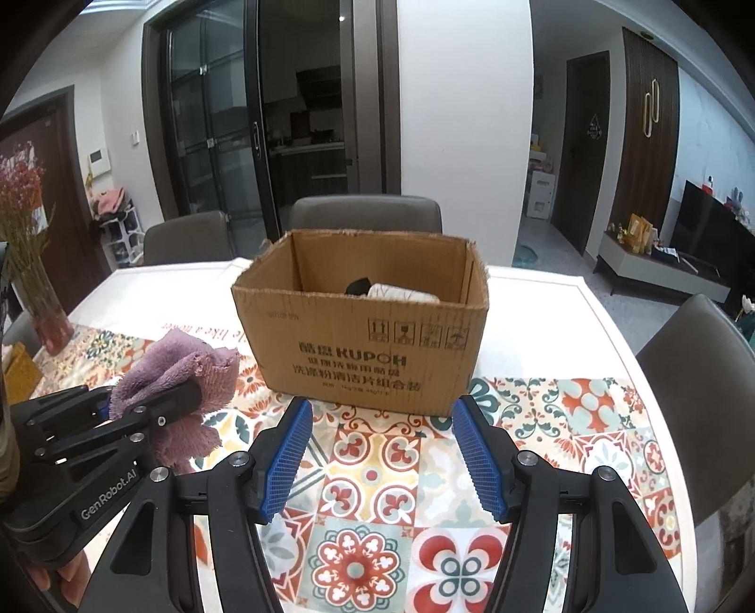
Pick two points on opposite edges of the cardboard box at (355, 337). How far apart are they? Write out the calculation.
True span ≈ 20.3 cm
Edges: (349, 404), (366, 232)
Span in pixels = √((366 - 349)² + (404 - 232)²) = 173 px
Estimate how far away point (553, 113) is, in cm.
234.5
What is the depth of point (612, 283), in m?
1.776
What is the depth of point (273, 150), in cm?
285.9
